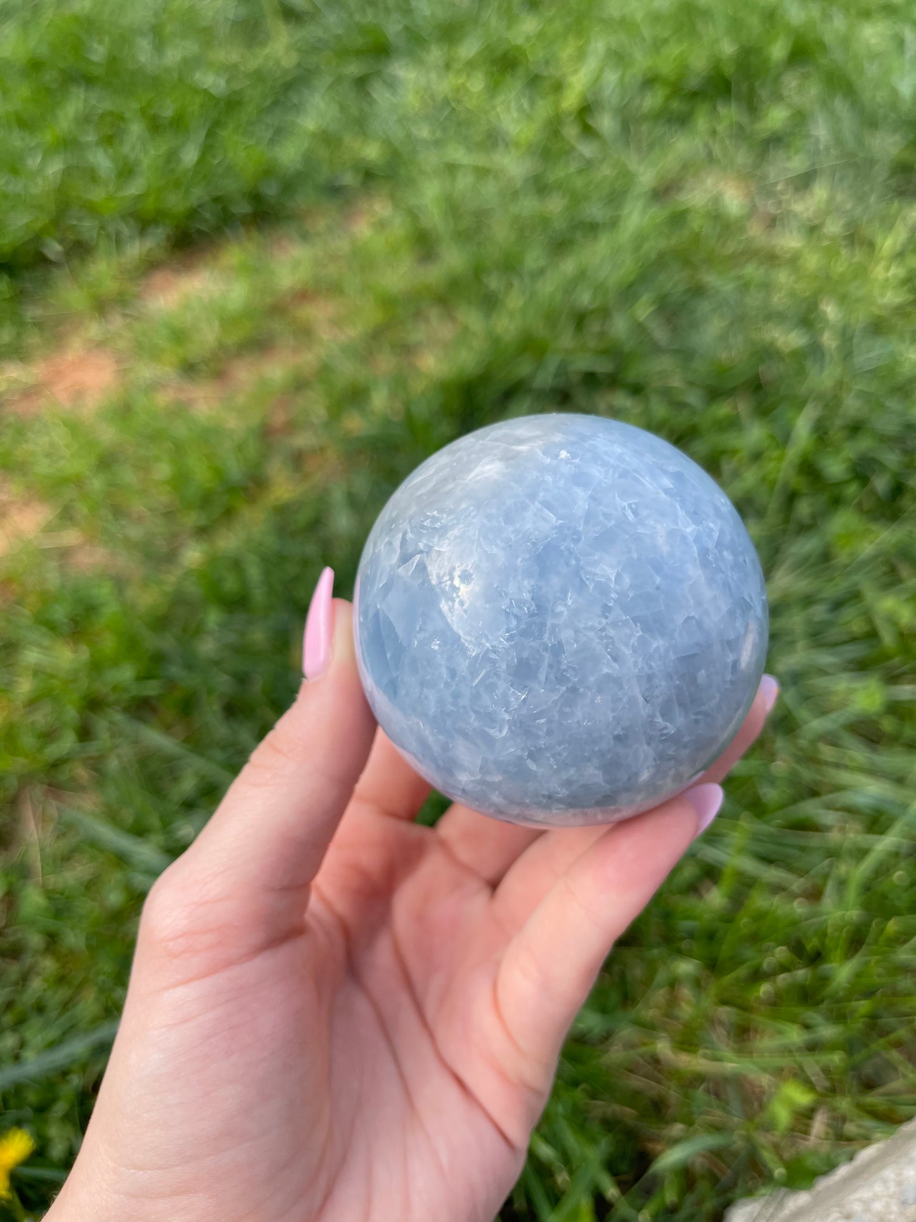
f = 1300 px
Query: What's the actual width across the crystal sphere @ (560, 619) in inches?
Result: It's about 2.8 inches across.
